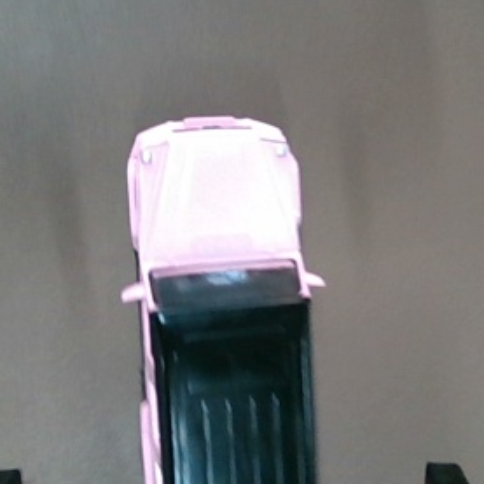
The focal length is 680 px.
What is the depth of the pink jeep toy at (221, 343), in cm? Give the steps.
True size ~ 3.8 cm
Edge pixels: (143, 342), (310, 345)
Apparent size = sqrt((310 - 143)**2 + (345 - 342)**2) = 167 px
Distance = focal length * true size / apparent size = 680 * 3.8 / 167 = 15.5 cm
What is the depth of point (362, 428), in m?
0.238
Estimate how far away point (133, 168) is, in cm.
19.5
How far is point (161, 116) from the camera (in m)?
0.218
